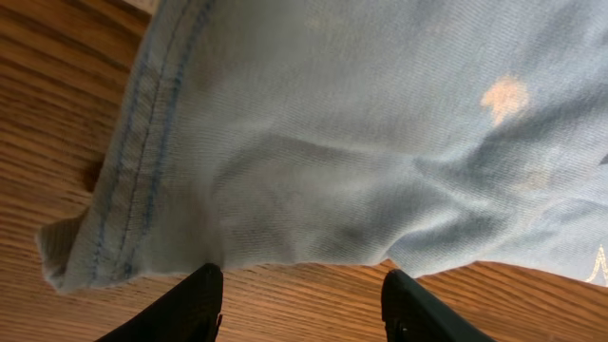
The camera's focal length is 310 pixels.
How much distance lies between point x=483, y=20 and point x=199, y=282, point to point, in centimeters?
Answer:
It comes to 10.9 cm.
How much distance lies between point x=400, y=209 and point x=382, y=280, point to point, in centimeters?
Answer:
It comes to 4.1 cm.
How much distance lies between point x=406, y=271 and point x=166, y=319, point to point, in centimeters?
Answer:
It comes to 10.2 cm.
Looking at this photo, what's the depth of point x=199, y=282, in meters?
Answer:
About 0.079 m.
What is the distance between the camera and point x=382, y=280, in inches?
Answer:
I'd say 5.5 in.
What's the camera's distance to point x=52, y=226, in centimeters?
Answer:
10.7 cm or so.
